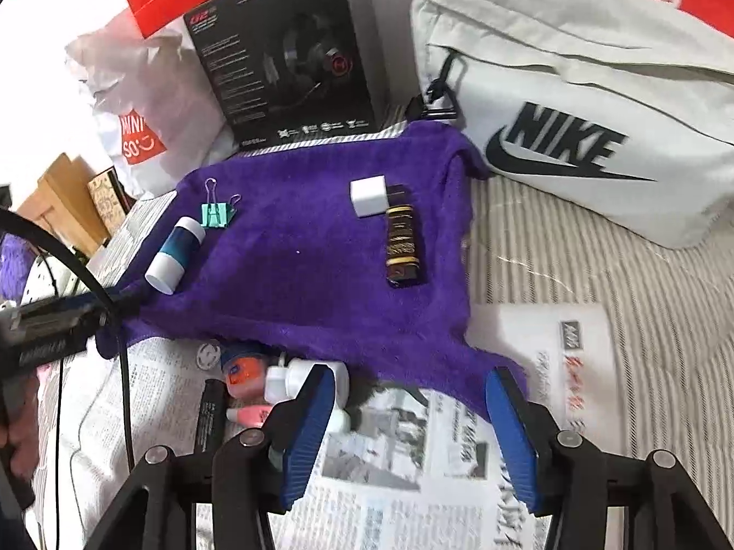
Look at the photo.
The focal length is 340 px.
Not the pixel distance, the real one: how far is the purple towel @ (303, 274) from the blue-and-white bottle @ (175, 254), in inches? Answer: Around 5.6 inches
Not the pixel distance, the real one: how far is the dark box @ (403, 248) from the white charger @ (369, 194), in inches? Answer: Around 2.4 inches
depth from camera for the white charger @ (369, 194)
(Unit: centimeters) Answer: Around 27.0 centimeters
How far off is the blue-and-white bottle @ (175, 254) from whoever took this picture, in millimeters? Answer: Around 267 millimeters
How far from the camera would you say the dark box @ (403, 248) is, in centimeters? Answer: Around 24.8 centimeters
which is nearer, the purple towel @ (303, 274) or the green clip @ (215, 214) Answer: The purple towel
